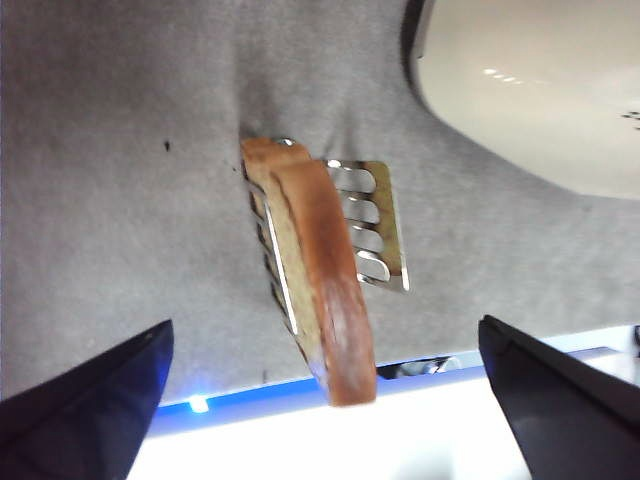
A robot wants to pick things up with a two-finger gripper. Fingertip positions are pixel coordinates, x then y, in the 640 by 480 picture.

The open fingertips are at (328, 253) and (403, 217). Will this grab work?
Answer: Yes

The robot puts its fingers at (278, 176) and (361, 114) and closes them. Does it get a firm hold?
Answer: No

